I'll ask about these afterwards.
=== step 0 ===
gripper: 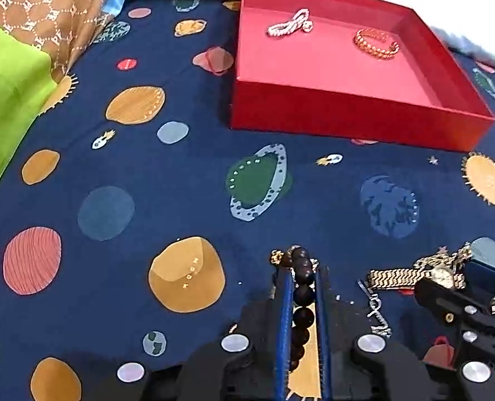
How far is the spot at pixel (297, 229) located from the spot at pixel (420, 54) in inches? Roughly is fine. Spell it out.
twelve inches
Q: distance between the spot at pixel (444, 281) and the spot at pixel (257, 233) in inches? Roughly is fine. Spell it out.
five inches
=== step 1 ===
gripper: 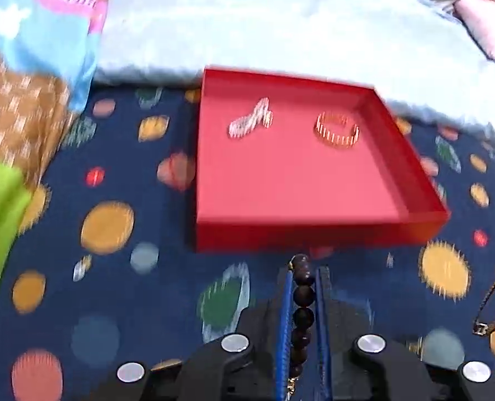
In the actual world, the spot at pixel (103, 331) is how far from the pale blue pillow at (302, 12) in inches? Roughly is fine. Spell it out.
twenty-six inches
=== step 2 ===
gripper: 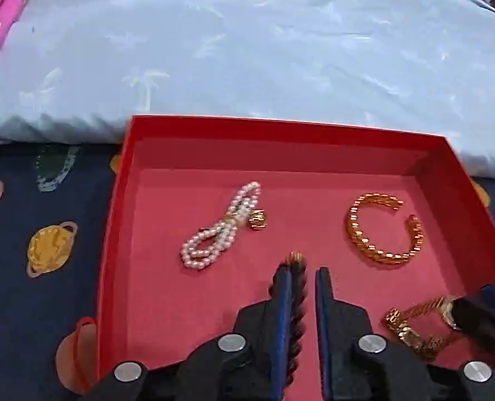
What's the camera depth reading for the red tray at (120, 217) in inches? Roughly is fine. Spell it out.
seven inches
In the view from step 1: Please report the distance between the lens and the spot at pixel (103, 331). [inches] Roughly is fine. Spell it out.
nine inches
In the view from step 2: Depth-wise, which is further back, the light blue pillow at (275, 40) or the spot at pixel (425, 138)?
the light blue pillow at (275, 40)
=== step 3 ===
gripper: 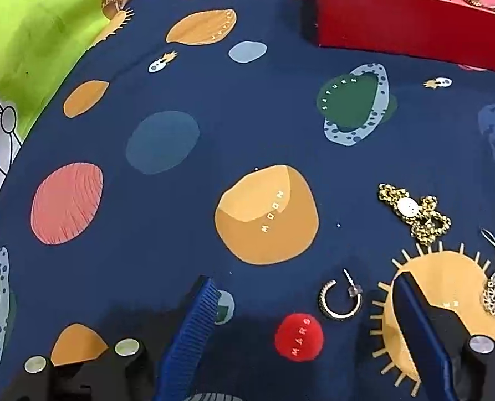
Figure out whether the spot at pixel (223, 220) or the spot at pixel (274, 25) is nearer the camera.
the spot at pixel (223, 220)
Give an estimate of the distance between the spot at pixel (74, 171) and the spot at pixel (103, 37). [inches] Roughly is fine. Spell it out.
five inches
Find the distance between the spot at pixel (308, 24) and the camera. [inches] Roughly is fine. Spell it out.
nine inches
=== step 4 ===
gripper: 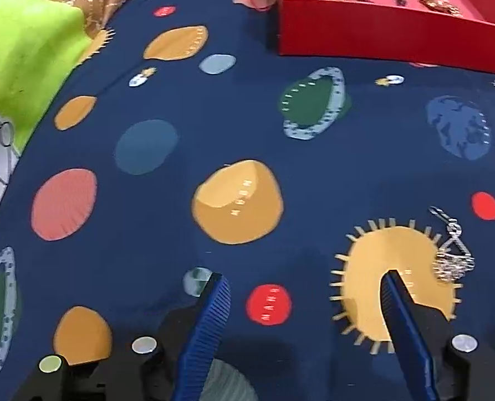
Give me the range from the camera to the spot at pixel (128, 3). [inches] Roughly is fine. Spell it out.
twelve inches
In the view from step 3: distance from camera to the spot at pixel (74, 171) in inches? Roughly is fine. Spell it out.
seven inches
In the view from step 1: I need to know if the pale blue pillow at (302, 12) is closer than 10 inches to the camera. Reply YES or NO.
NO
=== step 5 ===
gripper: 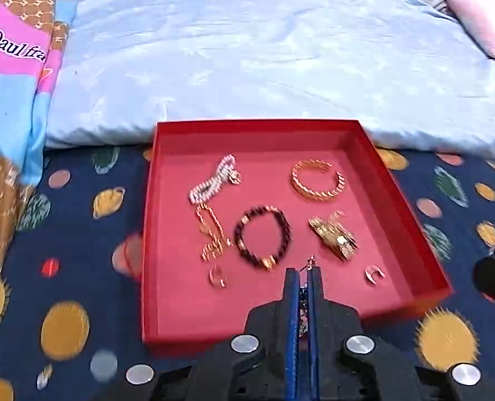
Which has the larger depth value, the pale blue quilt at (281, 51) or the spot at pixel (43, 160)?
the pale blue quilt at (281, 51)
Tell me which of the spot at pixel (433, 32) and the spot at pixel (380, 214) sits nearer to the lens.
the spot at pixel (380, 214)
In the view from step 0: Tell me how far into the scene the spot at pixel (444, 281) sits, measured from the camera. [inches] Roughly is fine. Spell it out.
eight inches
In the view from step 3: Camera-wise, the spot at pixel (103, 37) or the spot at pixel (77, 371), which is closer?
the spot at pixel (77, 371)
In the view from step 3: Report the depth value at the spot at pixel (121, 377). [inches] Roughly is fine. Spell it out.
three inches
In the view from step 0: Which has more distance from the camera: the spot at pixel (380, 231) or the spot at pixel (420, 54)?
the spot at pixel (420, 54)
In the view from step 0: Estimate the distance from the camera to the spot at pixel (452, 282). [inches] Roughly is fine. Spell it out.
eight inches
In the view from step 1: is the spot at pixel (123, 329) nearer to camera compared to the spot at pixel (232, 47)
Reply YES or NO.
YES
